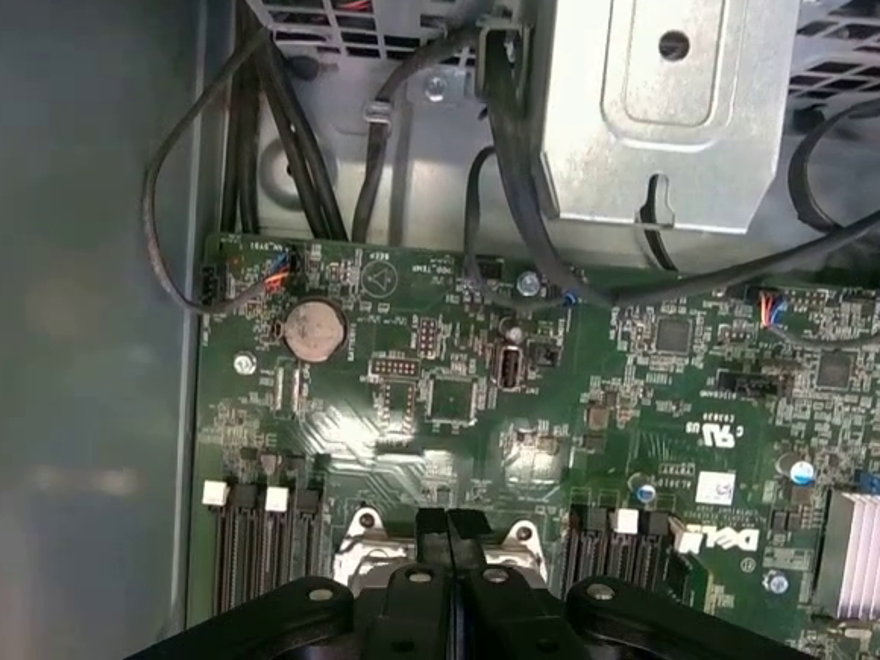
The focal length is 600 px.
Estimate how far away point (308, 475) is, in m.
0.212
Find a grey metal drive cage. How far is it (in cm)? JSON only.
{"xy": [671, 69], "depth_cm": 11.9}
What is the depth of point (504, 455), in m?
0.212
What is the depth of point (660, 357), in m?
0.209
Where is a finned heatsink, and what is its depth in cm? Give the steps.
Pixel: (862, 548)
Opposite edges: (854, 620), (859, 494)
Apparent size = √((859 - 854)² + (620 - 494)²) = 126 px
Real size ≈ 4.6 cm
Depth = focal length · real size / apparent size = 600 · 4.6 / 126 = 21.9 cm
